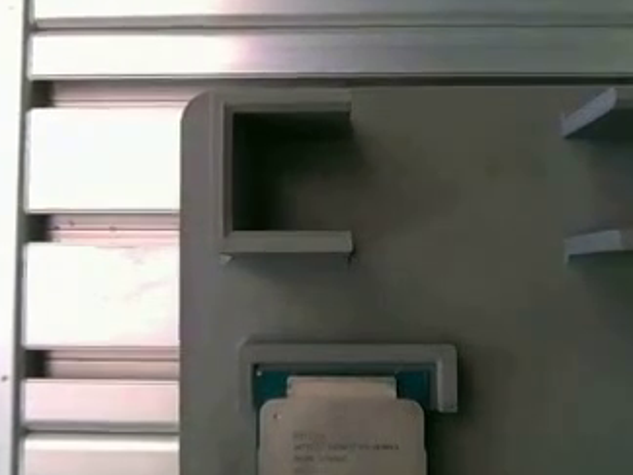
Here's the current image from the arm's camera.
How far apart, point to point, are the surface at (x=540, y=129) and the surface at (x=104, y=417)? Round it. Reply in plain English.
Around 15 cm, point to point.
Distance from the surface at (x=530, y=110) to the surface at (x=368, y=376)? Round it. Reply in plain English.
It's about 9 cm.
Camera distance of the surface at (x=540, y=129)? Round it. Reply in plain English.
I'd say 22 cm.
Compute the depth of the surface at (x=368, y=376) in camera coordinates. Round it. Reply in plain English.
It's roughly 20 cm from the lens.
